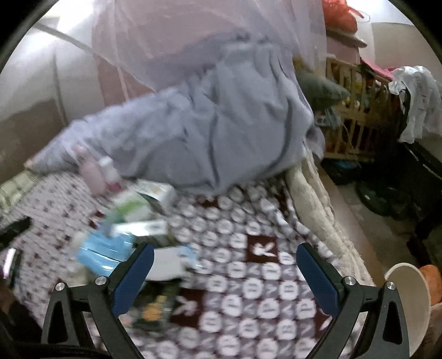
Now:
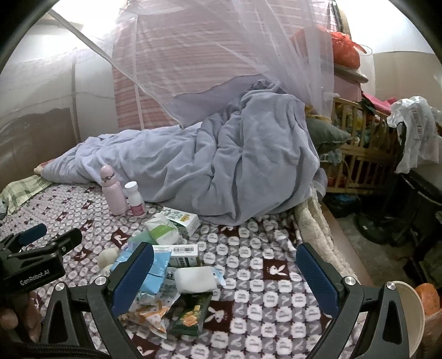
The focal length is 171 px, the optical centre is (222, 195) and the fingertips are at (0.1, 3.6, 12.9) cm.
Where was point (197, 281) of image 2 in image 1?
[165, 267]
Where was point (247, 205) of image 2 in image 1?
[226, 170]
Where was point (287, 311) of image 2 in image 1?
[272, 305]
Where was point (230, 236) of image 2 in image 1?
[208, 208]
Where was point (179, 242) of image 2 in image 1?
[148, 218]
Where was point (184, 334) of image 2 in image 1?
[147, 329]
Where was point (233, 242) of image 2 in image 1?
[212, 214]
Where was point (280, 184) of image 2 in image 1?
[264, 142]
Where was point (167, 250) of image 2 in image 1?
[132, 228]
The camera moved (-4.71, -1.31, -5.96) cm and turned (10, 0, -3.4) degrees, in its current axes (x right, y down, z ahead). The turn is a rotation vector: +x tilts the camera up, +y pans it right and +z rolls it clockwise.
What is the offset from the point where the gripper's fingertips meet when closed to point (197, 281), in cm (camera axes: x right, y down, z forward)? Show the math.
Same point in image 1: (165, 267)
Lens distortion: too large to triangulate
Depth ~ 23.1 cm
Right of the camera ~ -3.7 cm
Down from the camera ~ 12.9 cm
Offset = (right, down, depth) - fingertips = (-3.7, 12.9, 23.1) - (0.1, 3.6, 12.9) = (-3.8, 9.3, 10.2) cm
Is that point where the fingertips would close? no
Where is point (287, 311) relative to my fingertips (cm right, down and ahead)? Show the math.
Same point in image 1: (272, 305)
Lens distortion: too large to triangulate
Depth ~ 20.6 cm
Right of the camera ~ 10.1 cm
Down from the camera ~ 18.1 cm
Offset = (right, down, depth) - fingertips = (10.1, 18.1, 20.6) - (0.1, 3.6, 12.9) = (10.0, 14.5, 7.7) cm
Is that point where the fingertips would close? no
